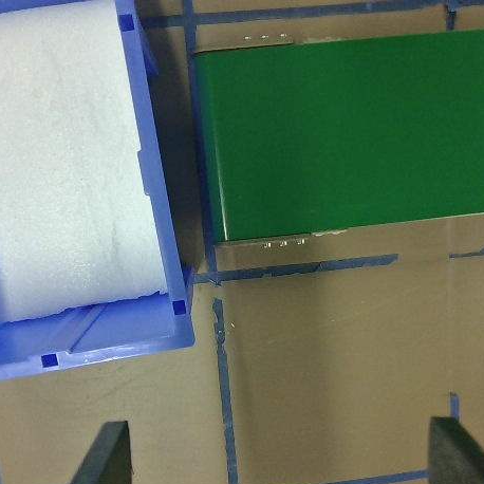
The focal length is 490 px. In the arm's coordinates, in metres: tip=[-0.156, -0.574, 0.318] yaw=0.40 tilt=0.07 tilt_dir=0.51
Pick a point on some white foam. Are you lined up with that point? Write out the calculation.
White foam: pixel (34, 89)
Spot straight below the gripper: (229, 279)
Offset right in the picture ≈ -0.163 m
Offset up in the picture ≈ 0.175 m
Picture right, in the arm's axes = (cos(yaw), sin(yaw)) = (cos(0.40), sin(0.40)) = (0.921, 0.389)
Picture up, in the arm's axes = (-sin(yaw), cos(yaw)) = (-0.389, 0.921)
Move = offset right * picture right + offset up * picture up = -0.163 * (0.921, 0.389) + 0.175 * (-0.389, 0.921) = (-0.218, 0.098) m
Goal = tip + move = (-0.156, -0.574) + (-0.218, 0.098) = (-0.374, -0.476) m
Distance to move = sqrt((-0.218)^2 + 0.098^2) = 0.239 m
Lined up (within 0.02 m)? 0.239 >= 0.02, so no
